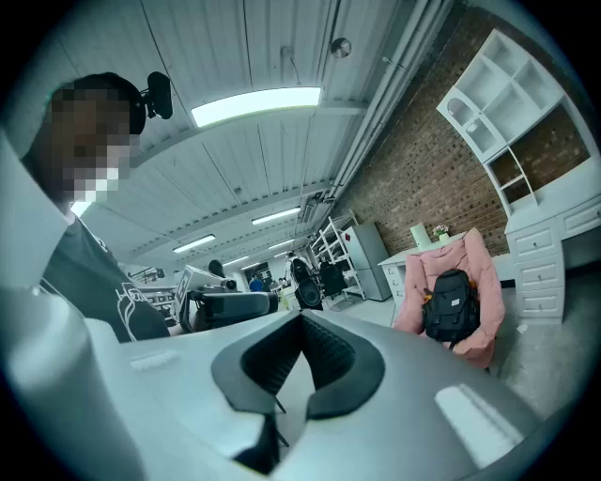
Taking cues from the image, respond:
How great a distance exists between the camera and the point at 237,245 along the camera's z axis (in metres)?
4.51

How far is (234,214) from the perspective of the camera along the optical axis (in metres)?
2.86

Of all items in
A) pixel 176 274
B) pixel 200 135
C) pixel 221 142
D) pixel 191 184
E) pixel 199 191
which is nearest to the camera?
pixel 200 135

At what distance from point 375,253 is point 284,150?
2.36 meters

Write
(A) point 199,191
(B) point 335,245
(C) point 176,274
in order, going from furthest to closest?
(C) point 176,274 > (B) point 335,245 > (A) point 199,191

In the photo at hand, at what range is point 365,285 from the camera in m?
2.60

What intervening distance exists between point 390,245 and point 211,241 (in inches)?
182.53

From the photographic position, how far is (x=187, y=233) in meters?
2.64

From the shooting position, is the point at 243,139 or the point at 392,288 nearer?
the point at 243,139

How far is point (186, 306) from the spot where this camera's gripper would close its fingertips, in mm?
167

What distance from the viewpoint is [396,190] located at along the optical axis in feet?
6.25

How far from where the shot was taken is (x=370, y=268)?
233.9cm

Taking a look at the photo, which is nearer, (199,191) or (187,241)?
(199,191)

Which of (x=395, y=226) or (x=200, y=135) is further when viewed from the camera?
(x=395, y=226)

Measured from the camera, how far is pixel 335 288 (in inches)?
119.70

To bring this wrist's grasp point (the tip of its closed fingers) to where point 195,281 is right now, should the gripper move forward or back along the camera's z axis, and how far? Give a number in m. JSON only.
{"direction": "forward", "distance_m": 0.076}

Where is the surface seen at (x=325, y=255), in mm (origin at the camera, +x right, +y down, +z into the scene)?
(779, 476, 4305)

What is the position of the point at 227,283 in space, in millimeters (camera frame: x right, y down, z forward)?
(-124, 75, 222)

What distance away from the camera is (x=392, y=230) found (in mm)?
2264

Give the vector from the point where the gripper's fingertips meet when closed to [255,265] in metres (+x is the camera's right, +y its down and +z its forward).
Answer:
(-1.593, 0.879, 4.844)

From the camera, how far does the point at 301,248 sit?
4.92m

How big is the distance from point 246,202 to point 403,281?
321.8 cm

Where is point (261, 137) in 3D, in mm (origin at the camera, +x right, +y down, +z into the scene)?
(-520, -1378, 1634)

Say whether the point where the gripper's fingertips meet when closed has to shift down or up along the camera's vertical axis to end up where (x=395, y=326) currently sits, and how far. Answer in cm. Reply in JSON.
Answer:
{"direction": "down", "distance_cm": 45.8}

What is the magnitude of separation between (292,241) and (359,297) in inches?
107.31

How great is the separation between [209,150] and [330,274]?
3168mm

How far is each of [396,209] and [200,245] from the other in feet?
16.28
